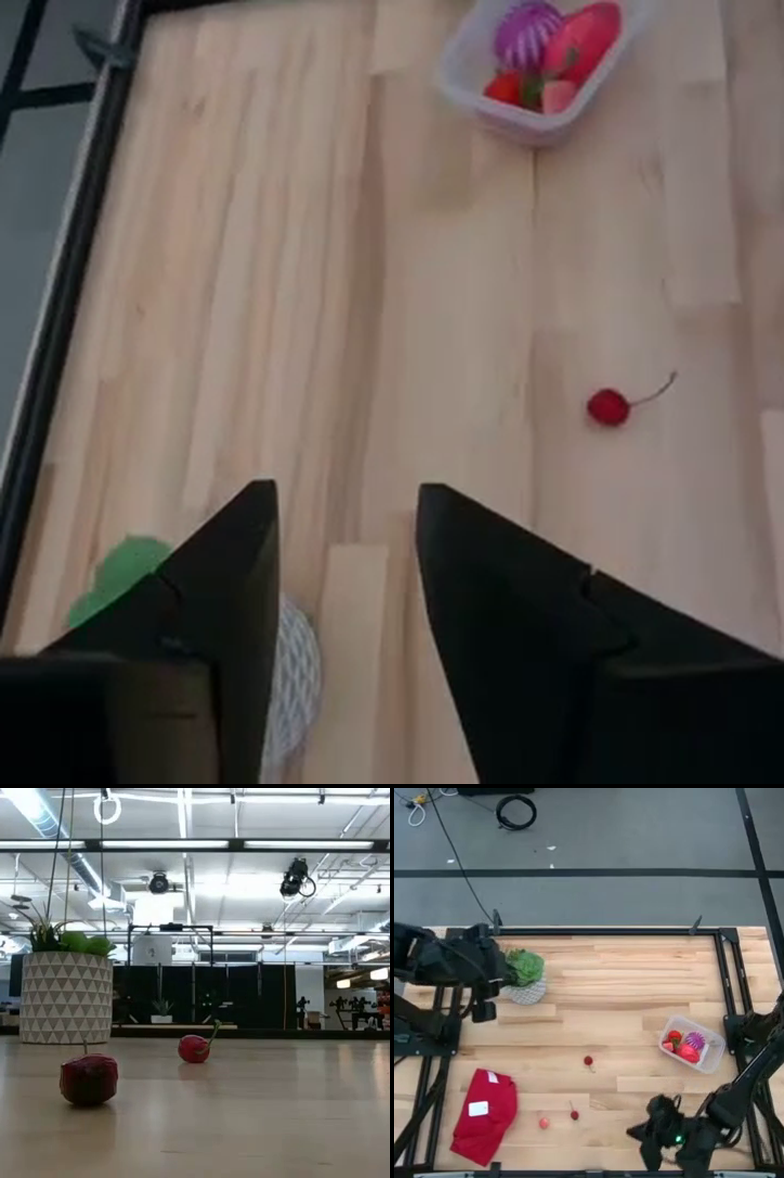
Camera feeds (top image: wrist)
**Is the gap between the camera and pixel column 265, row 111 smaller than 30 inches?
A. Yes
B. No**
A

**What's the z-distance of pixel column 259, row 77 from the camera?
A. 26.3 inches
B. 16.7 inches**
A

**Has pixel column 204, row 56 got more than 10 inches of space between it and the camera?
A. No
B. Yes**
B

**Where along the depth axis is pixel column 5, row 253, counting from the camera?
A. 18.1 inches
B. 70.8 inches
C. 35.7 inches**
B

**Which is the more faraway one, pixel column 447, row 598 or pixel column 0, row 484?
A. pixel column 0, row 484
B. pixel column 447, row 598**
A

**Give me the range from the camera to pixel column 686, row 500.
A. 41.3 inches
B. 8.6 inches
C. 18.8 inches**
C

